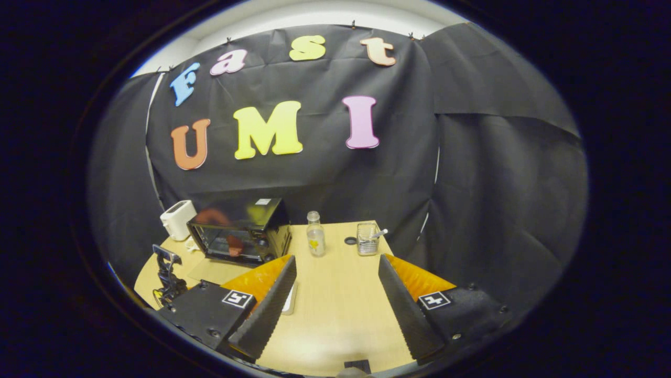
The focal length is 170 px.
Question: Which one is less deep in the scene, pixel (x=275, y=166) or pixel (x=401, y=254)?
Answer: Pixel (x=275, y=166).

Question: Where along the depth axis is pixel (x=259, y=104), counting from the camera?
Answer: About 64.5 centimeters.

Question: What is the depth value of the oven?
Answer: About 41.8 centimeters.

